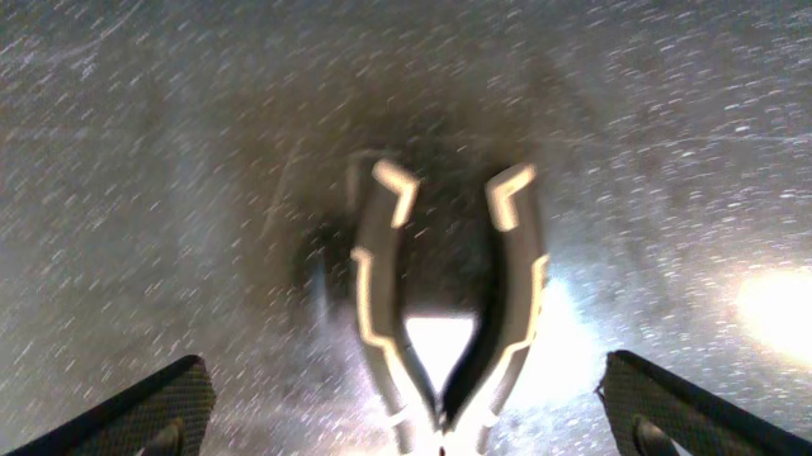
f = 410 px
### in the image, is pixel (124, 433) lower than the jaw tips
yes

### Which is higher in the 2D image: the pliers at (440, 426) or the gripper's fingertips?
the gripper's fingertips

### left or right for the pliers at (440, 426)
right

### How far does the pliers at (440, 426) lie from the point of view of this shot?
5.3 inches

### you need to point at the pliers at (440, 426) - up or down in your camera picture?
down

